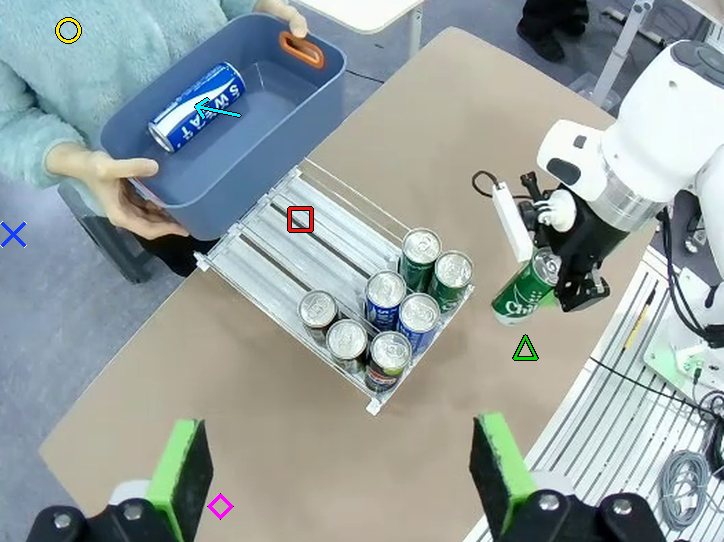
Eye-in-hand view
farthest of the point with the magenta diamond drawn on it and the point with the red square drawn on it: the point with the red square drawn on it
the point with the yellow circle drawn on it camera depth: 19.3 inches
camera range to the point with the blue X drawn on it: 71.6 inches
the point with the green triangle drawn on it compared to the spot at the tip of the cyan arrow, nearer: the spot at the tip of the cyan arrow
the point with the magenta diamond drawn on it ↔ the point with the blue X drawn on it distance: 73.0 inches
